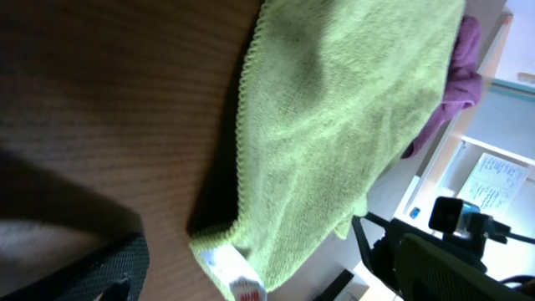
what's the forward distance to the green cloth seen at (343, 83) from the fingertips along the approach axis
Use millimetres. About 74 mm.
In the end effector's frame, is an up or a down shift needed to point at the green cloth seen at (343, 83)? Up.
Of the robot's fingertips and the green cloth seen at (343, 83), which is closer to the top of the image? The green cloth seen at (343, 83).
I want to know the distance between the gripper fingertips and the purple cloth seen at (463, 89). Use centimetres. About 42.7 cm.
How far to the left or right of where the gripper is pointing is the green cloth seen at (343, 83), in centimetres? 4.0 cm right.
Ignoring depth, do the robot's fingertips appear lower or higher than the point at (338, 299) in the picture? Higher.
